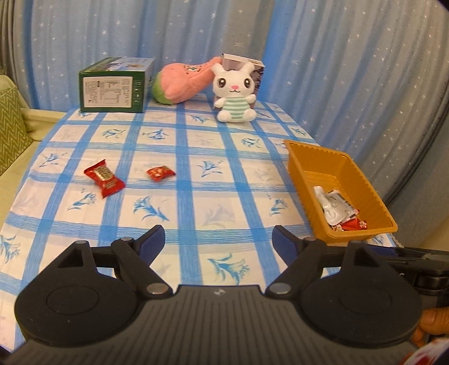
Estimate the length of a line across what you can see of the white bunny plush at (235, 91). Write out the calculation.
Physical size ≈ 11.4 cm
Edges: (214, 93), (253, 91)
Size in the image = √((253 − 214)² + (93 − 91)²) = 39 px
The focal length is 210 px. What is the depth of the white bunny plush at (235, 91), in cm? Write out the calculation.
Depth = focal length × physical size / size in the image = 210 × 11.4 / 39 = 61.4 cm
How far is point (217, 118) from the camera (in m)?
0.63
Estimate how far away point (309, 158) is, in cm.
49.4
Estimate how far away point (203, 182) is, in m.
0.40
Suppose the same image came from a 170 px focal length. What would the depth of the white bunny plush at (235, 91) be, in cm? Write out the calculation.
Depth = focal length × physical size / size in the image = 170 × 11.4 / 39 = 49.7 cm
